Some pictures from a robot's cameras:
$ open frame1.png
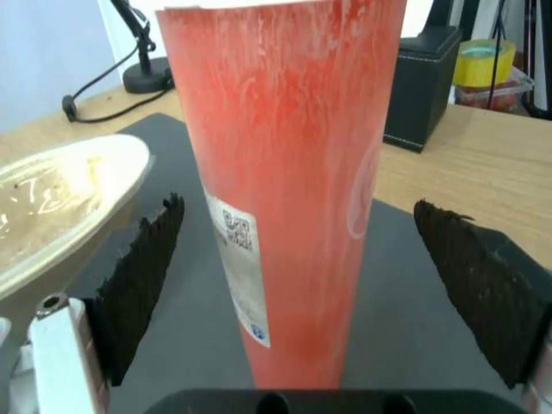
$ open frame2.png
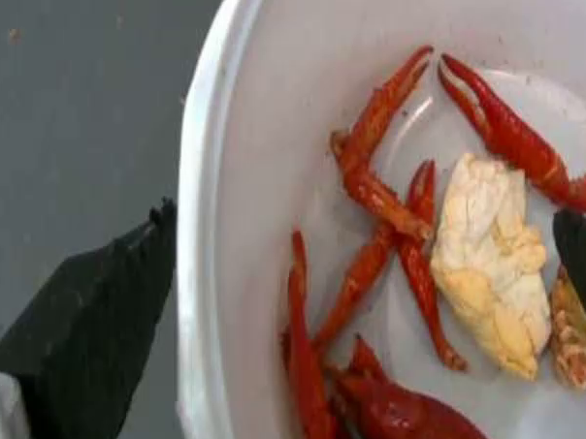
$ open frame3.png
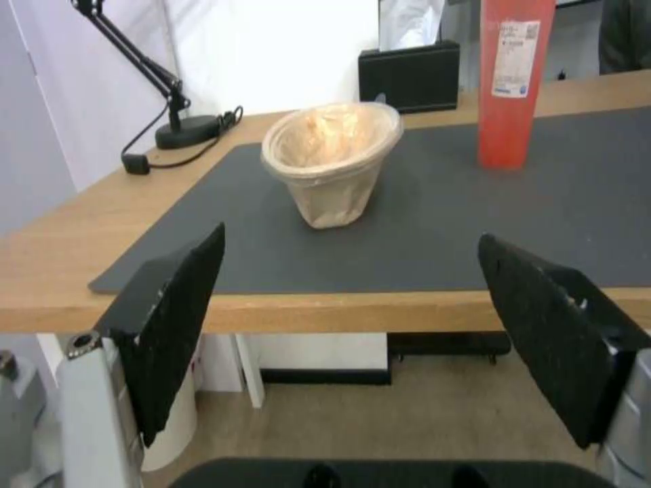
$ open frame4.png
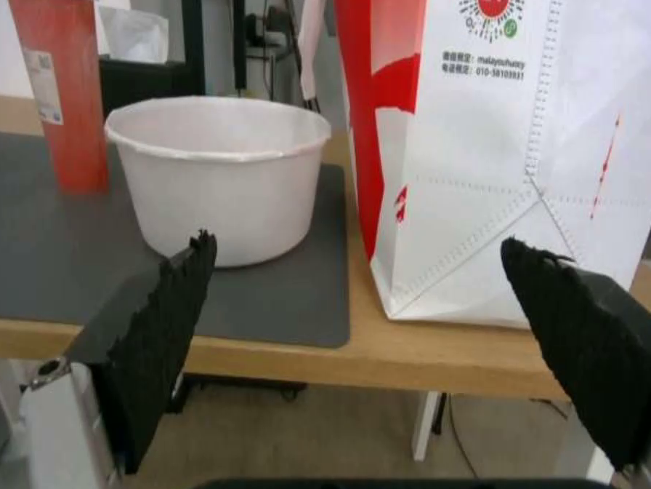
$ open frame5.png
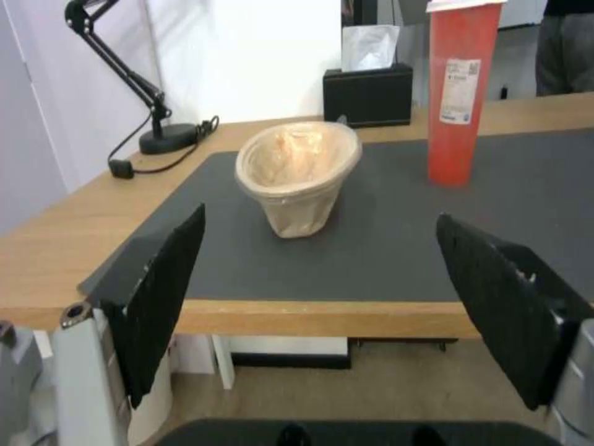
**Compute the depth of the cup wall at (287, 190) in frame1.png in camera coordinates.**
about 7.9 centimetres

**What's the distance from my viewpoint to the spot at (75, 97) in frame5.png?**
about 89.6 centimetres

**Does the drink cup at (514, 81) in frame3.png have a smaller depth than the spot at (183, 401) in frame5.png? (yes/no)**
yes

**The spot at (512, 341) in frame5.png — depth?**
about 8.7 centimetres

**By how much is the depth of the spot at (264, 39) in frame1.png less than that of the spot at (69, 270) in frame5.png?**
29.4 centimetres

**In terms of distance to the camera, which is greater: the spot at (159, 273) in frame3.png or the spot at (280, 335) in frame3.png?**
the spot at (280, 335) in frame3.png

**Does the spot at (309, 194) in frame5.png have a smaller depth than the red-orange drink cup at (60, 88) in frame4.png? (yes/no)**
yes

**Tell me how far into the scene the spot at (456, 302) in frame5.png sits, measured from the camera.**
about 25.0 centimetres

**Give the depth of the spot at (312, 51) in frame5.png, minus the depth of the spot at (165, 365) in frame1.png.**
61.5 centimetres

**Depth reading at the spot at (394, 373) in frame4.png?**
about 27.1 centimetres

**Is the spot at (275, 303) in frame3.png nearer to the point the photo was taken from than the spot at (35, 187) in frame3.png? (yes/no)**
yes

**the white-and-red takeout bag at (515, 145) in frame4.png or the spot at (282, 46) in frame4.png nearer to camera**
the white-and-red takeout bag at (515, 145) in frame4.png

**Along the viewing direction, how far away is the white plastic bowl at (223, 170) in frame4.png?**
about 29.6 centimetres

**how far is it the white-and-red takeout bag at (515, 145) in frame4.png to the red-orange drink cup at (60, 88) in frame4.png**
about 47.4 centimetres

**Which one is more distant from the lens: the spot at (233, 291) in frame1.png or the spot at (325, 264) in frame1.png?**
the spot at (233, 291) in frame1.png

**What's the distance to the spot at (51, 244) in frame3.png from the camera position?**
about 41.1 centimetres

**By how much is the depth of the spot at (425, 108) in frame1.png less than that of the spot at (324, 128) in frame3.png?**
10.0 centimetres

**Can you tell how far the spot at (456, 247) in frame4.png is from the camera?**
about 27.5 centimetres

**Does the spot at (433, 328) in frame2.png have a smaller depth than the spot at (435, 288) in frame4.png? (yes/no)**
yes

